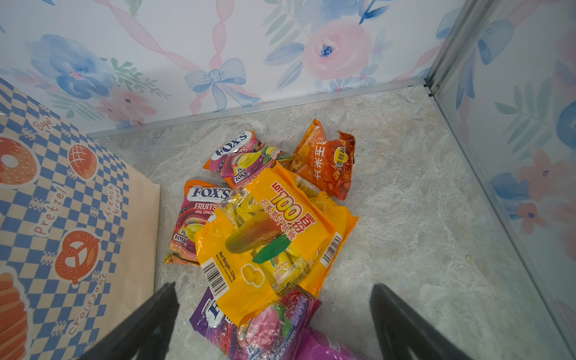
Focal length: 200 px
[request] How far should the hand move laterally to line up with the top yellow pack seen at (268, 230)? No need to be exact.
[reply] 4 mm left
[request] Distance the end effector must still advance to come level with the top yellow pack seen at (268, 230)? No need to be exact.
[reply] 154 mm
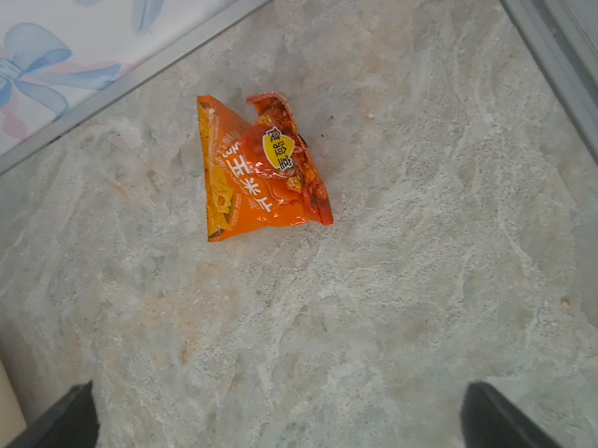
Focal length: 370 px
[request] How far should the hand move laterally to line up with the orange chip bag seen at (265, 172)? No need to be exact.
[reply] 3 mm left
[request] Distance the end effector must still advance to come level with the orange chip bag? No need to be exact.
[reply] 207 mm
